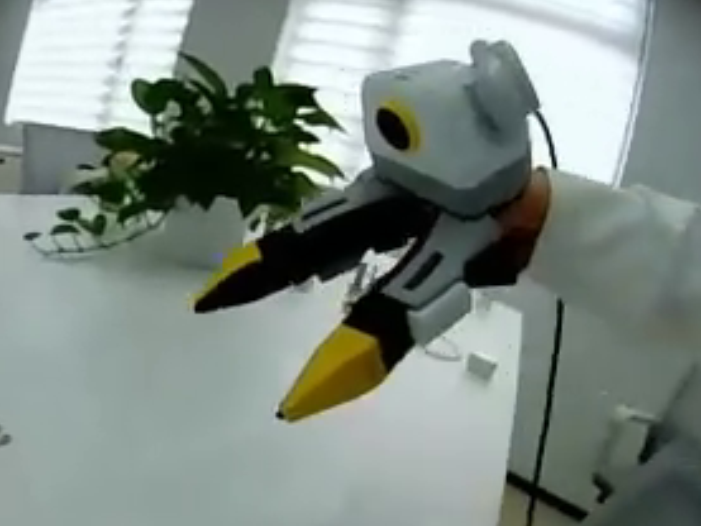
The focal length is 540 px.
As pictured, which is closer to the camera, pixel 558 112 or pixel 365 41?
pixel 558 112

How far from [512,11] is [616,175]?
87.6 centimetres

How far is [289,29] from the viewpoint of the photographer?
8.740 feet

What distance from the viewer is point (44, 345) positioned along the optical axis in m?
0.407

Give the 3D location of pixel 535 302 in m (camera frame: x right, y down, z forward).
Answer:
(0.812, 0.130, 2.255)

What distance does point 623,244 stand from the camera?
0.280 meters

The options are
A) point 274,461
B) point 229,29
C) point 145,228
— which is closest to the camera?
point 274,461

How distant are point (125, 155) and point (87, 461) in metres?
0.658

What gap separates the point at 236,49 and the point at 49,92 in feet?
5.420

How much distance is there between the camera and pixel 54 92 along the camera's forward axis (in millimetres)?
3353

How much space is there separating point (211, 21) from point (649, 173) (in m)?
2.348

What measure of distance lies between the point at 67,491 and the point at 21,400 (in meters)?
0.106

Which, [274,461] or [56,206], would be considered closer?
[274,461]

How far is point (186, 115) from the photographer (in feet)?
2.780

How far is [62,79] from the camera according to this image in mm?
3326

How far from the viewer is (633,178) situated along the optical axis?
215.0 centimetres

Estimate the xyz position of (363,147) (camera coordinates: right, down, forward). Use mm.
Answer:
(78, -556, 2556)

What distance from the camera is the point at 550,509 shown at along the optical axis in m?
2.158

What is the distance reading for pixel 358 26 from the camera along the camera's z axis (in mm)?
2560

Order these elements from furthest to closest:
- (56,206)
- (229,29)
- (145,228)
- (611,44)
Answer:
1. (229,29)
2. (611,44)
3. (56,206)
4. (145,228)

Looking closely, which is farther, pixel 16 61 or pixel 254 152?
pixel 16 61

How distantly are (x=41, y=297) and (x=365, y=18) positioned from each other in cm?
243.9

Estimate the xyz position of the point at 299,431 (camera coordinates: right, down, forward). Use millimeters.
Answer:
(-40, 137, 420)
